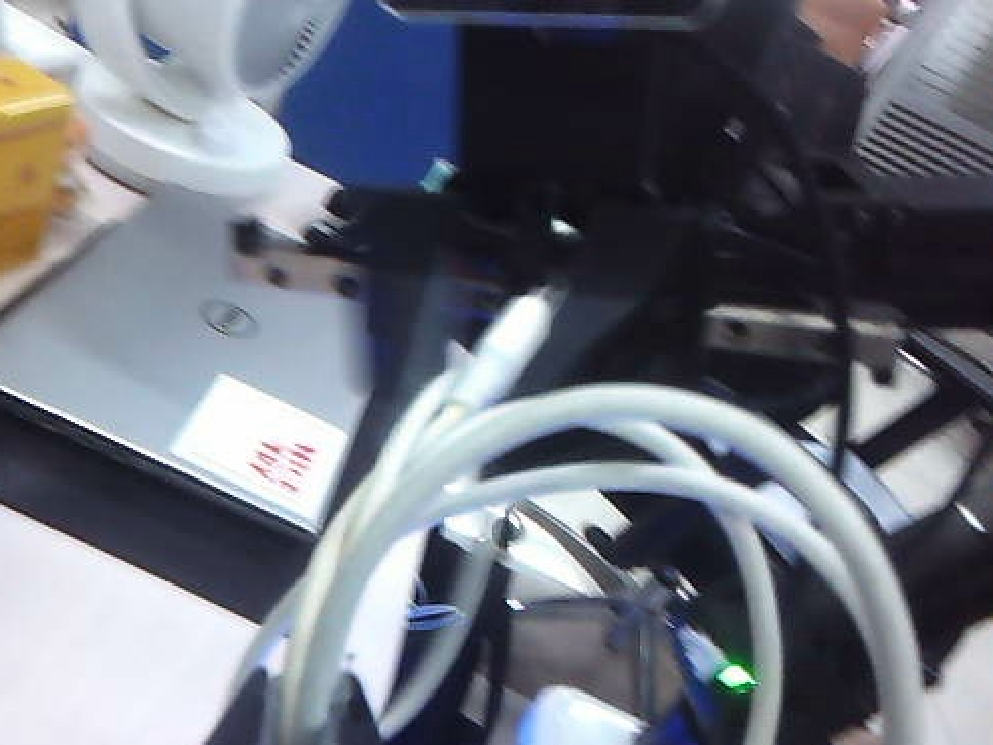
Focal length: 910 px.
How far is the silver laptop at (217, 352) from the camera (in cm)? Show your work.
Physical size ≈ 22.5 cm
Endpoints: (59, 279), (358, 417)
Apparent size = √((358 − 59)² + (417 − 279)²) = 329 px
Depth = focal length × physical size / apparent size = 910 × 22.5 / 329 = 62.2 cm
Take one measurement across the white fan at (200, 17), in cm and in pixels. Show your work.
Physical size ≈ 23.5 cm
Endpoints: (75, 17), (340, 17)
Apparent size = 340 − 75 = 265 px
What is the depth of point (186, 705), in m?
0.43
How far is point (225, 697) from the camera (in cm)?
44.1
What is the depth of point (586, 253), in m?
0.21
